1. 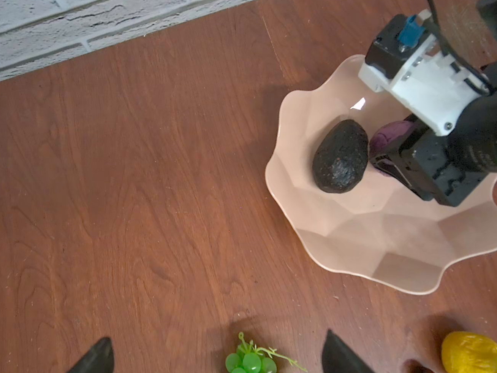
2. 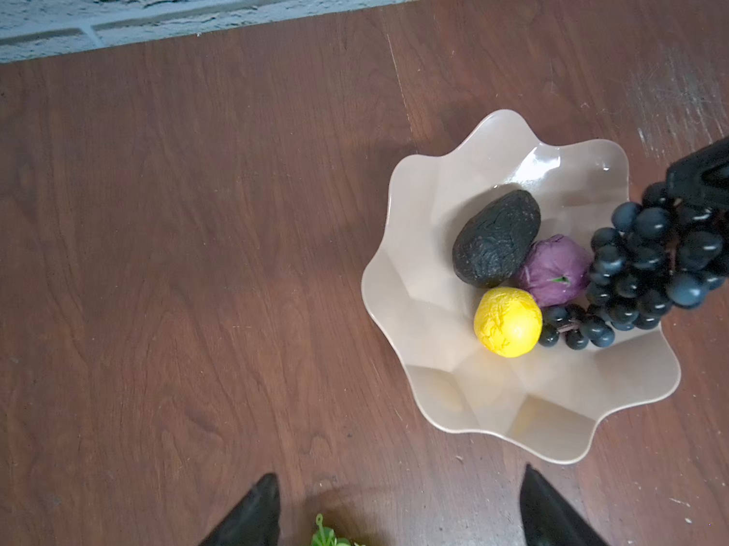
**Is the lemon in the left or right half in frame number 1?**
Right.

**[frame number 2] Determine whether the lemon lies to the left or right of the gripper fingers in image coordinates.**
Right.

